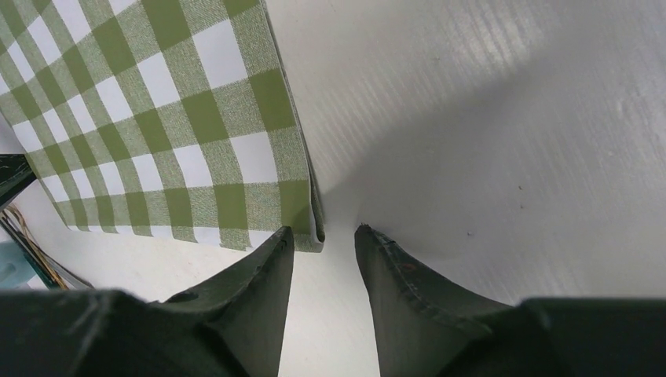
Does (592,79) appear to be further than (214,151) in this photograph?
No

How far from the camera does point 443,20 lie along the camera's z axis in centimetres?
9.8

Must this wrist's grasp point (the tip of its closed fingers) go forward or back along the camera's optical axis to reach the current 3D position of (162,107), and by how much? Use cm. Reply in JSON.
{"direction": "forward", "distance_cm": 2.6}

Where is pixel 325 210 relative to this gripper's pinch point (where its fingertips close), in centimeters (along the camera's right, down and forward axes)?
(-0.2, -0.8, 0.3)

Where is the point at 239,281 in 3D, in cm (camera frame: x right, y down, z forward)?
(-2.3, 2.3, 8.2)

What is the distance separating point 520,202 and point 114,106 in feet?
0.725

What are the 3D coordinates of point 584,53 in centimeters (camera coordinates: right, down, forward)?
(6.5, -3.5, 8.6)

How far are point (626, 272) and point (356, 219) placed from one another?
9.3 cm

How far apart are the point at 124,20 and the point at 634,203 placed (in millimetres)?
220

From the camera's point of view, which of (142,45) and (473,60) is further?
(142,45)

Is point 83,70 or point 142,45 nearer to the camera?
point 142,45

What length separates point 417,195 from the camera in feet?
0.414

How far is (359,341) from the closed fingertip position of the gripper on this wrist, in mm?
76

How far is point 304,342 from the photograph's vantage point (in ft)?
0.689

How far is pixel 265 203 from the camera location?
6.49 inches

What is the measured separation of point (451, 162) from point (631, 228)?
54 mm

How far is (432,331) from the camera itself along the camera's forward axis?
0.168ft

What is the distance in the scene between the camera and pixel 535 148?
0.331ft

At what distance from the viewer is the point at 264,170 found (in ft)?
0.516

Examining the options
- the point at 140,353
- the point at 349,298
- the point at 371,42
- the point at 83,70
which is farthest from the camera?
the point at 83,70

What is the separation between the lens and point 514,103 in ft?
0.323

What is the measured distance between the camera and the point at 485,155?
0.356 feet

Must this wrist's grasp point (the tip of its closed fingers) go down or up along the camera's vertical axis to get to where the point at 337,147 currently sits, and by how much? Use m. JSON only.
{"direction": "up", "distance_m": 0.034}

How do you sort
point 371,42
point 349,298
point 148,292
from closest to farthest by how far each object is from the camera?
point 371,42
point 349,298
point 148,292

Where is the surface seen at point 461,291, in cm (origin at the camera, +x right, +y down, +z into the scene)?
(3.0, 2.4, 7.7)

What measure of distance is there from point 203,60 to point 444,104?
4.16 inches

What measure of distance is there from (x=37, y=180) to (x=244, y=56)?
0.335 m
